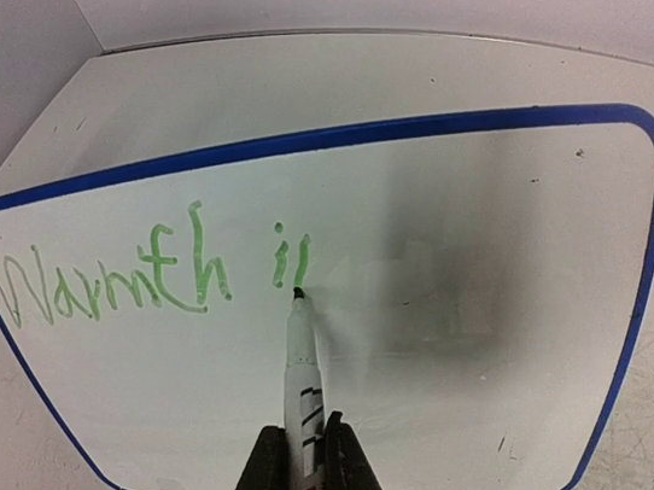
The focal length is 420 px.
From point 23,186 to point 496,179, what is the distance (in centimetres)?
61.4

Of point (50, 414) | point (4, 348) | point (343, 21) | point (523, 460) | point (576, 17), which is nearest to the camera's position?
point (523, 460)

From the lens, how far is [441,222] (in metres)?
0.123

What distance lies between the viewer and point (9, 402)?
0.995 ft

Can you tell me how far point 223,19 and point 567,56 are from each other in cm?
51.3

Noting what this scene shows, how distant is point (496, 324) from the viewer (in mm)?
137

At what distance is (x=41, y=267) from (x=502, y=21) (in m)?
0.559

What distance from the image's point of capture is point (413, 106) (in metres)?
0.408

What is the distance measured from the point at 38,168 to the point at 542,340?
63.4 centimetres

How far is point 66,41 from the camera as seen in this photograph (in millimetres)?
640

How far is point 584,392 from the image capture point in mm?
148

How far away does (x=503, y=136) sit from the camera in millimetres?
109

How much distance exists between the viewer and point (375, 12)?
0.515 meters

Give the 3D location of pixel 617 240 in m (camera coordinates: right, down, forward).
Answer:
(0.099, -0.001, 0.118)

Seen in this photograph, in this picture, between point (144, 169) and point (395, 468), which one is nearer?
point (144, 169)

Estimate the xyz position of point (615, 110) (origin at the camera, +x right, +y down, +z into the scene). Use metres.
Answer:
(0.088, -0.040, 0.101)

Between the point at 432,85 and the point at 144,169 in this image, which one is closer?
the point at 144,169

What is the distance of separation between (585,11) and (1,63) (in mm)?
898

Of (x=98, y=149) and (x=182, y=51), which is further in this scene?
(x=182, y=51)

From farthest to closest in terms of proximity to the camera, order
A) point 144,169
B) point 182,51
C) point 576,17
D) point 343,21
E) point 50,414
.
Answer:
1. point 182,51
2. point 343,21
3. point 576,17
4. point 50,414
5. point 144,169

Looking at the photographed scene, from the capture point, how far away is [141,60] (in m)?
0.598

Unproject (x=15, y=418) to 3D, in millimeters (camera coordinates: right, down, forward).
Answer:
(-292, 168, 294)

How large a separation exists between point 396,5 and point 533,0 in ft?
0.606
